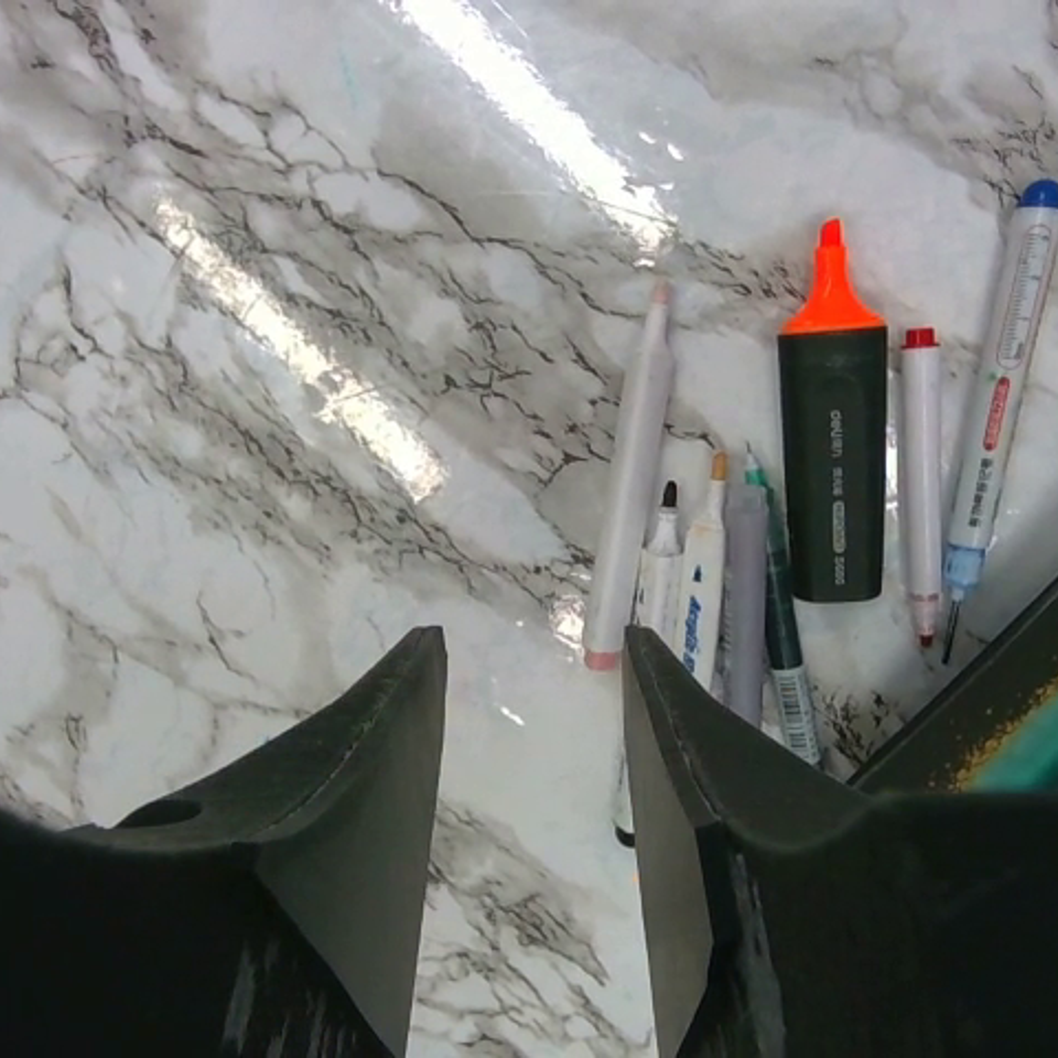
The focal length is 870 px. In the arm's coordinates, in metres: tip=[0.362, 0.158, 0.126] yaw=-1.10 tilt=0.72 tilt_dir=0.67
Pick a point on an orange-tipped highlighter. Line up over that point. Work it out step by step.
Orange-tipped highlighter: at (832, 452)
Where the gripper would land: (606, 544)
Error right in the image ≈ 0.060 m
Error up in the image ≈ 0.028 m
Image right, in the arm's axes = (cos(yaw), sin(yaw)) = (cos(-1.10), sin(-1.10)) = (0.454, -0.891)
Image up, in the arm's axes = (-sin(yaw), cos(yaw)) = (0.891, 0.454)
Move = error right · image right + error up · image up = 0.060 · (0.454, -0.891) + 0.028 · (0.891, 0.454) = (0.052, -0.041) m
Target = tip + move = (0.362, 0.158) + (0.052, -0.041) = (0.414, 0.117) m
Length of the move = √(0.052² + (-0.041)²) = 0.066 m
Lined up already (within 0.02 m)? 0.066 ≥ 0.02, so no
